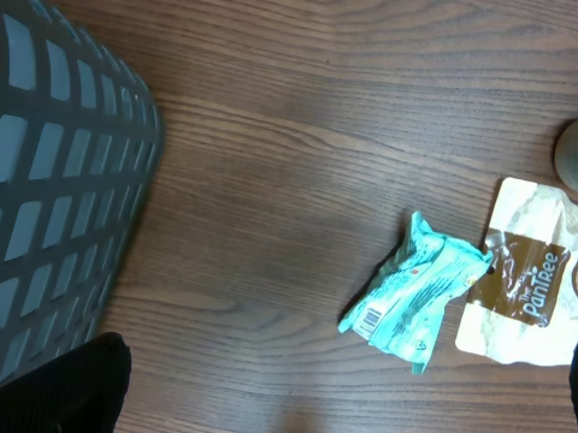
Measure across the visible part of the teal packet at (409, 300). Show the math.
Real size ≈ 11.2 cm
Opposite edges: (379, 349), (450, 237)
Size in pixels = √((450 - 379)² + (349 - 237)²) = 133 px
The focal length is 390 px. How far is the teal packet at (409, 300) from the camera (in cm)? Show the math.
Distance from the camera = focal length · real size / size in pixels = 390 · 11.2 / 133 = 32.8 cm
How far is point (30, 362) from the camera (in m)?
0.212
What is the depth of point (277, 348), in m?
0.348
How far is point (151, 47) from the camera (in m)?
0.315
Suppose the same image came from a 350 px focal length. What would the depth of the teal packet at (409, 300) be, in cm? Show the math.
Distance from the camera = focal length · real size / size in pixels = 350 · 11.2 / 133 = 29.5 cm
